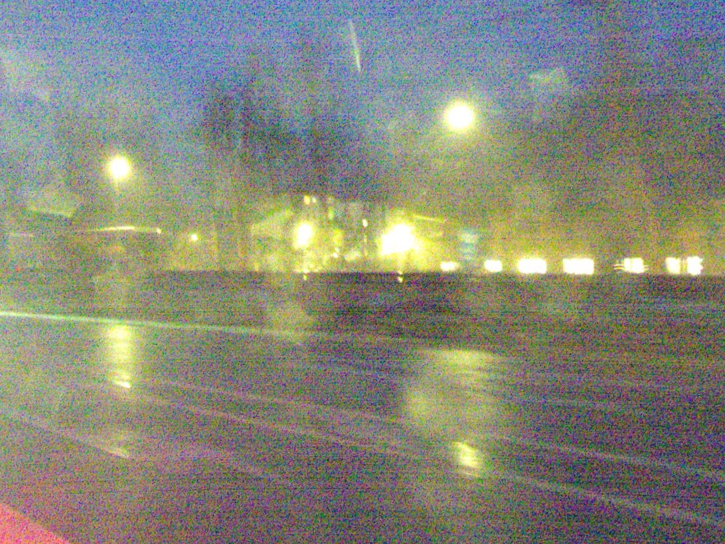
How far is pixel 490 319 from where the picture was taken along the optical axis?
12.7m

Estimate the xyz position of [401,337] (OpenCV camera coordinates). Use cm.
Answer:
(69, 115, 1217)

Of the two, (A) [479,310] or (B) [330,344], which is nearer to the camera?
(B) [330,344]

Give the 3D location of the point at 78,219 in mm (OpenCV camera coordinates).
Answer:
(-34282, -6146, 78273)

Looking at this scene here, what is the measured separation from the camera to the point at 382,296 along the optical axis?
16459 millimetres

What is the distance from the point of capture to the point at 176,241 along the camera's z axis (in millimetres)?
65493

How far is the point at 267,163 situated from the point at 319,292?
140 ft

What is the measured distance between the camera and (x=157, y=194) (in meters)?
73.9

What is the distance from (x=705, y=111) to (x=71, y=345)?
37070 millimetres

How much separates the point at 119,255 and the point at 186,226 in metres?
22.2

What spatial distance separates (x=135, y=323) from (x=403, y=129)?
137ft

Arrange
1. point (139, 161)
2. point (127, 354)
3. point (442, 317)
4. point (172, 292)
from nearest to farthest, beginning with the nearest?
point (127, 354)
point (442, 317)
point (172, 292)
point (139, 161)

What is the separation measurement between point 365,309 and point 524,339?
175 inches

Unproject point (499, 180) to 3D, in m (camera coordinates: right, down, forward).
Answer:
(9.73, -6.37, 47.54)

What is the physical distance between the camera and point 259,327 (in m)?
14.0

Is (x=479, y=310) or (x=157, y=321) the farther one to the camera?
(x=157, y=321)

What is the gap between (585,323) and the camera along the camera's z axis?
11484 millimetres

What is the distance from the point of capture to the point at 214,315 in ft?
51.6

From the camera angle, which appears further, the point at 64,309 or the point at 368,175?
the point at 368,175

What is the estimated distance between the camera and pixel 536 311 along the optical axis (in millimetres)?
12601

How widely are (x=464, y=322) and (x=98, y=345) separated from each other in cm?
686

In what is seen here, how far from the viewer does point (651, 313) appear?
11.8 meters

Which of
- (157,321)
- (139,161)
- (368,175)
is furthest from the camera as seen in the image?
(139,161)
